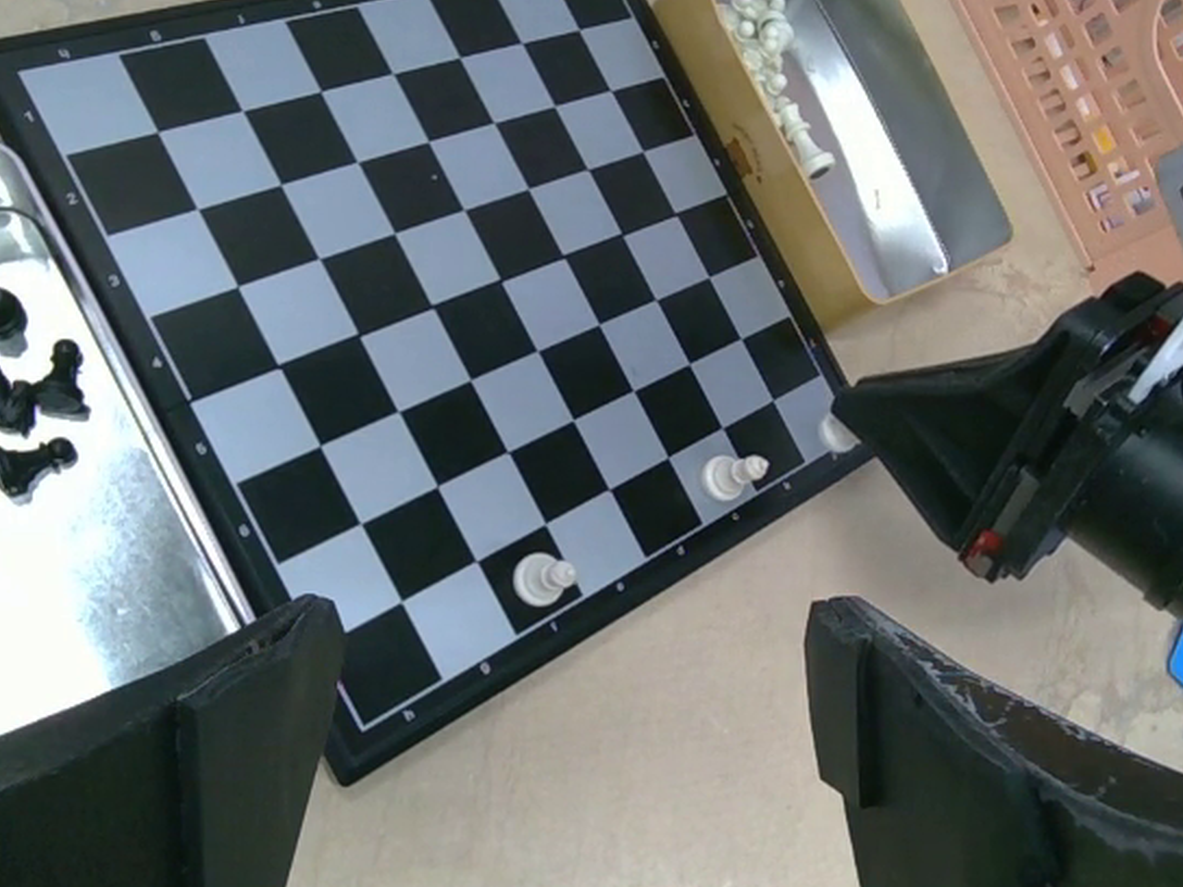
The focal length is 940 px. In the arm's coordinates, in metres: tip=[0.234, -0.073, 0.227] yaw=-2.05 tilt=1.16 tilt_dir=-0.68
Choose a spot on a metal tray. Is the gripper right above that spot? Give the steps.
Metal tray: at (109, 596)
Spot straight below the gripper: (364, 677)
Gap right in the picture ≈ -0.083 m
Gap up in the picture ≈ 0.025 m
Picture right, in the arm's axes = (cos(yaw), sin(yaw)) = (cos(-2.05), sin(-2.05)) = (-0.461, -0.887)
Picture up, in the arm's axes = (-sin(yaw), cos(yaw)) = (0.887, -0.461)
Move = gap right × picture right + gap up × picture up = -0.083 × (-0.461, -0.887) + 0.025 × (0.887, -0.461) = (0.060, 0.062) m
Goal = tip + move = (0.234, -0.073) + (0.060, 0.062) = (0.294, -0.011) m
Length of the move = √(0.060² + 0.062²) = 0.086 m
Lined up (within 0.02 m)? 0.086 ≥ 0.02, so no
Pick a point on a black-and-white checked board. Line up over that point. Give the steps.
Black-and-white checked board: at (455, 309)
Spot straight below the gripper: (364, 677)
Gap right in the picture ≈ 0.022 m
Gap up in the picture ≈ 0.141 m
Picture right, in the arm's axes = (cos(yaw), sin(yaw)) = (cos(-2.05), sin(-2.05)) = (-0.461, -0.887)
Picture up, in the arm's axes = (-sin(yaw), cos(yaw)) = (0.887, -0.461)
Move = gap right × picture right + gap up × picture up = 0.022 × (-0.461, -0.887) + 0.141 × (0.887, -0.461) = (0.115, -0.085) m
Goal = tip + move = (0.234, -0.073) + (0.115, -0.085) = (0.349, -0.158) m
Length of the move = √(0.115² + (-0.085)²) = 0.143 m
Lined up to begin with (within 0.02 m)? 0.143 ≥ 0.02, so no
